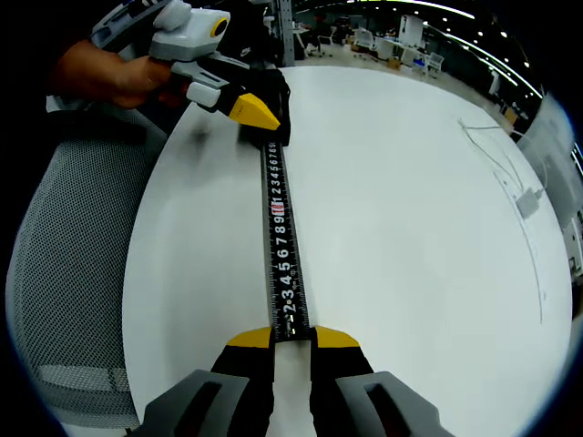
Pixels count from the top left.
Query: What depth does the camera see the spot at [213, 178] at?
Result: 19.3 centimeters
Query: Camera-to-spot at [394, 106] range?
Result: 25.0 centimeters
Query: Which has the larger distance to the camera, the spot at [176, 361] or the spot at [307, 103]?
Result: The spot at [307, 103]
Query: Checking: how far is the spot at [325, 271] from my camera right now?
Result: 14.3 centimeters
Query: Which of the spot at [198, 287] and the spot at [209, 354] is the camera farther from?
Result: The spot at [198, 287]
